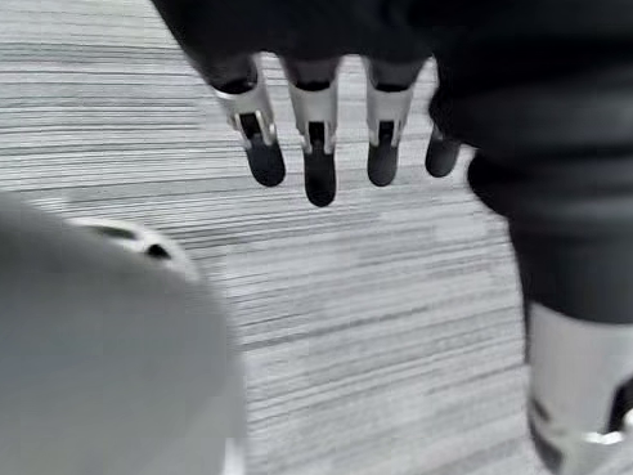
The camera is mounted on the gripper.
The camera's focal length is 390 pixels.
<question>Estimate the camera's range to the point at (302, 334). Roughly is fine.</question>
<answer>23 inches</answer>
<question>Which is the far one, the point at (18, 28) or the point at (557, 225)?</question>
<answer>the point at (18, 28)</answer>
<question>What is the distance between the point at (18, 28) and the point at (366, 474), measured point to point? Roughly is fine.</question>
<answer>30 inches</answer>
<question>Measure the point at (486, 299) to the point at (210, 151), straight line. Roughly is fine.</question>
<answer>21 inches</answer>
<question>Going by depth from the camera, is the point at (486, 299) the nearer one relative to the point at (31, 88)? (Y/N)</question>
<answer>N</answer>
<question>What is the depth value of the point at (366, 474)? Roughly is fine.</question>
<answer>22 inches</answer>
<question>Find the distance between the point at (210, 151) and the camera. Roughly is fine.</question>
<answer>23 inches</answer>
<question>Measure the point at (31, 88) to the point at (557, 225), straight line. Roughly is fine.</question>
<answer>26 inches</answer>
